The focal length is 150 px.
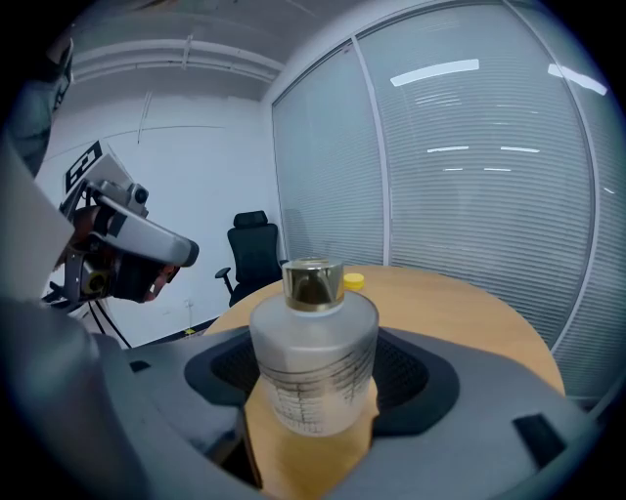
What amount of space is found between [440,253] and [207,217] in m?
1.857

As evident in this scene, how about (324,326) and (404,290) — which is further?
(404,290)

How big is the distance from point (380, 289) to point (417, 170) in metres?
0.608

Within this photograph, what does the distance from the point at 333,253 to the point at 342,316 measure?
107.9 cm

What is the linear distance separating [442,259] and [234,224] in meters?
1.705

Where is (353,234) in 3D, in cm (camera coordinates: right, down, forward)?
(26.0, -11.7, 96.6)

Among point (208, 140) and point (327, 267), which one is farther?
point (208, 140)

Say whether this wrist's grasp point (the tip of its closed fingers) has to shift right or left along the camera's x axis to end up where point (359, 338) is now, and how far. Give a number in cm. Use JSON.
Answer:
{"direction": "right", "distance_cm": 2.6}

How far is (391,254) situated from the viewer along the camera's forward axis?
0.807m

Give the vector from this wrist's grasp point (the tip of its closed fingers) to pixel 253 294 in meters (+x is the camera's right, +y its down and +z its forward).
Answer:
(-0.257, 0.130, 0.492)

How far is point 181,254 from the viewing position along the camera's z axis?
10.0 centimetres

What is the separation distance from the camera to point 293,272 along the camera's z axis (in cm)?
6.6

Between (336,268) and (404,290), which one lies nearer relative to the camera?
(336,268)

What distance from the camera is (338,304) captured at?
68mm

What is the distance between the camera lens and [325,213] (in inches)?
43.09

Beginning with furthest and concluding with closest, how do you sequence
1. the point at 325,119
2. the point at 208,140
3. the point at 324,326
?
the point at 208,140, the point at 325,119, the point at 324,326

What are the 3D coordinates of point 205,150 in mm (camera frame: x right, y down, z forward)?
(-1118, -1045, 1133)

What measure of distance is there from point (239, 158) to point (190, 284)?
142.8 cm

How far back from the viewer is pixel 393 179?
2.253 feet

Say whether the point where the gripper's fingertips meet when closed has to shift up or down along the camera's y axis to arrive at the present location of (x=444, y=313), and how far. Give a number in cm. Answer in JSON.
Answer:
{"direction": "down", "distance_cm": 13.6}

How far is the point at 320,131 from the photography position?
0.910 m

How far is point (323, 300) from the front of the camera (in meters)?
0.063

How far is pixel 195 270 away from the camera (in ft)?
4.061

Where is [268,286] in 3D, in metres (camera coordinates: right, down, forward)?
(-0.217, 0.162, 0.666)

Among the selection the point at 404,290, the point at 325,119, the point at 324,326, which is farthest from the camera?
the point at 325,119

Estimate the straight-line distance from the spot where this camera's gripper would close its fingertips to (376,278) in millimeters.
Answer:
619

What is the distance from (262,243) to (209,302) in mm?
864
